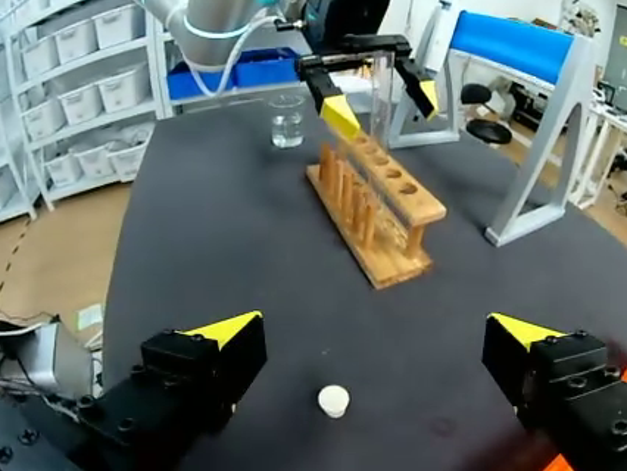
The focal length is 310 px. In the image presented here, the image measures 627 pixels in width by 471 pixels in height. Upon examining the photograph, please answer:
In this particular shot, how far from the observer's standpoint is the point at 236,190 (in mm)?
459

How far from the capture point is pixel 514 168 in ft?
1.579

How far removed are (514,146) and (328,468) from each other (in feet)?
9.675

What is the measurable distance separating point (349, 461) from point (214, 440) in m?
0.105

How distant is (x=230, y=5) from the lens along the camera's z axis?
30.5 cm

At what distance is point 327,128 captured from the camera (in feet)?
2.037

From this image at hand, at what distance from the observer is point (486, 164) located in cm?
49.3

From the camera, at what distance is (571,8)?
2.179m

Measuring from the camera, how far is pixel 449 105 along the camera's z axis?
1.725 feet

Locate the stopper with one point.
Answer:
[334,399]

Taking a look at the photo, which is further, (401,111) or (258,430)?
(401,111)

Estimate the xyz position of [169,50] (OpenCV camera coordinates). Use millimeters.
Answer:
(-1088, -1233, 1745)

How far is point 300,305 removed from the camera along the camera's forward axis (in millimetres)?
300

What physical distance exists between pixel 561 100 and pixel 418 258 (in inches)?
9.29

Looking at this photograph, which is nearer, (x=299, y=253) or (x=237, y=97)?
(x=299, y=253)

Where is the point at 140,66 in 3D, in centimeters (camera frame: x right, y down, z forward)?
(-119.1, -102.2, 157.7)

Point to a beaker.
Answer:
(287, 127)

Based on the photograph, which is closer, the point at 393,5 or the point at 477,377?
the point at 477,377

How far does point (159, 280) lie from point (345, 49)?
324 mm
